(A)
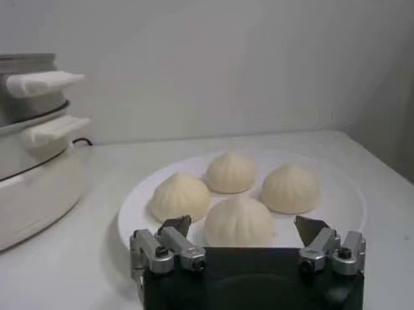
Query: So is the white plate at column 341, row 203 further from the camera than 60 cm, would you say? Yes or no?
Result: No
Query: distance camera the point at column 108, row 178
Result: 53 cm
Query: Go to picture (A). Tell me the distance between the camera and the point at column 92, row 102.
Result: 69 cm
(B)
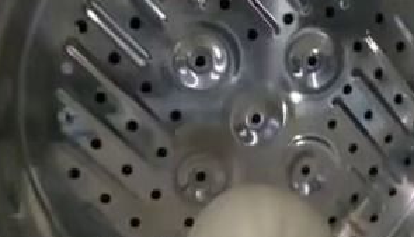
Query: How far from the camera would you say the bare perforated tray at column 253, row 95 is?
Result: 29 cm
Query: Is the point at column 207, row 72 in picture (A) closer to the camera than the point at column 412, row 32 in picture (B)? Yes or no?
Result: No
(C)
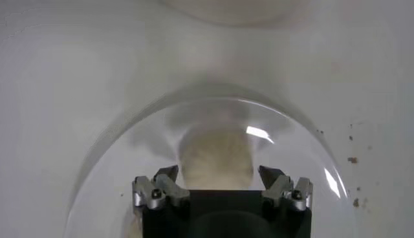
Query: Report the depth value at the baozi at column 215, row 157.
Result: 24 cm
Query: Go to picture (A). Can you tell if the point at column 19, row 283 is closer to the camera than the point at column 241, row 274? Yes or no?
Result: No
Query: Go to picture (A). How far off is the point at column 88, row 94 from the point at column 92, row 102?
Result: 2 cm
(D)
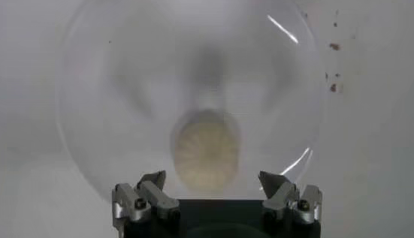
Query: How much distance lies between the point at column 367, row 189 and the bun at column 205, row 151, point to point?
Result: 24 cm
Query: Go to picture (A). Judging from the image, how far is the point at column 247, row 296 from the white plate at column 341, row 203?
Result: 27 cm
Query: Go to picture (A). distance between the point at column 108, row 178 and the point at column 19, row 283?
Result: 25 cm
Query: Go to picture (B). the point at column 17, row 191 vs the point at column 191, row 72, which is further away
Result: The point at column 191, row 72
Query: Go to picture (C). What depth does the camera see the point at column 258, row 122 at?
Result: 24 cm
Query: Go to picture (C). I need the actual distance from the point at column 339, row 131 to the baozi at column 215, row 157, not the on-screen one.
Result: 17 cm
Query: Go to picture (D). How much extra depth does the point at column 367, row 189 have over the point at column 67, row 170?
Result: 7 cm
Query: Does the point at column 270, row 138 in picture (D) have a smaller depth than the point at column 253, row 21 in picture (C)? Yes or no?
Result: No
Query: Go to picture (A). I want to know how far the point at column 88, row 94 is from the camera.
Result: 68 cm
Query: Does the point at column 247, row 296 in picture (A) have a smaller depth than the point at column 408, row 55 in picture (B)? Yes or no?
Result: Yes
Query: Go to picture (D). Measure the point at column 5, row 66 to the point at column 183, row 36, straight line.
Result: 21 cm
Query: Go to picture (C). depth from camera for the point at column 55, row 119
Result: 23 cm
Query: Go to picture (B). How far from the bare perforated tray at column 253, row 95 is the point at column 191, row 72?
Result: 4 cm
